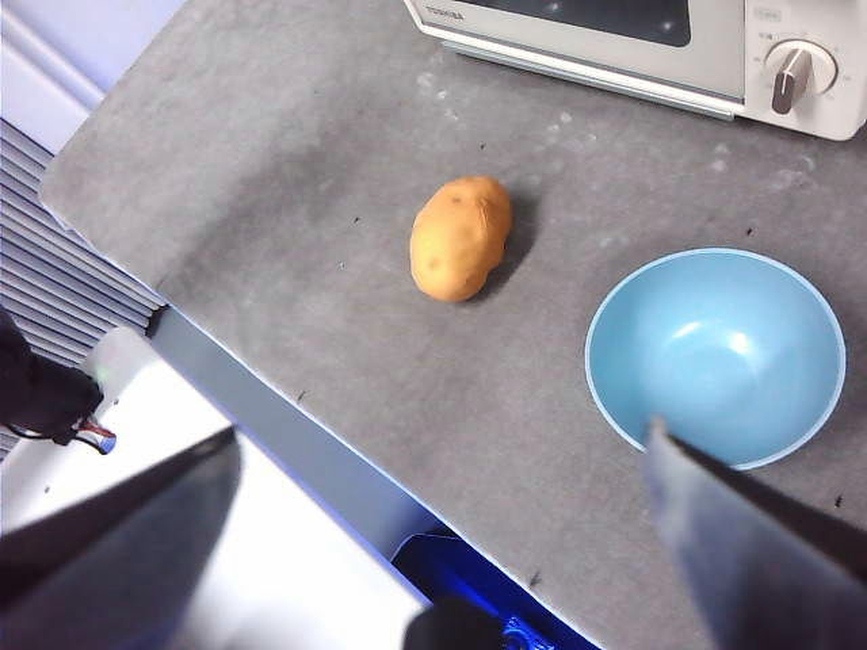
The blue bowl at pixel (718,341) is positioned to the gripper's right.
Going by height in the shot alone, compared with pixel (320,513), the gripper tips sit higher.
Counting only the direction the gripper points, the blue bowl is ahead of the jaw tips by 219 mm.
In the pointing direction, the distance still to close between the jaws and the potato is 288 mm.
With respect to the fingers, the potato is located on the right.
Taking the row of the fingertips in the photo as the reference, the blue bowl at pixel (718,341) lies above it.
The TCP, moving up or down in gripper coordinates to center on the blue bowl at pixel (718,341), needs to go 70 mm down.
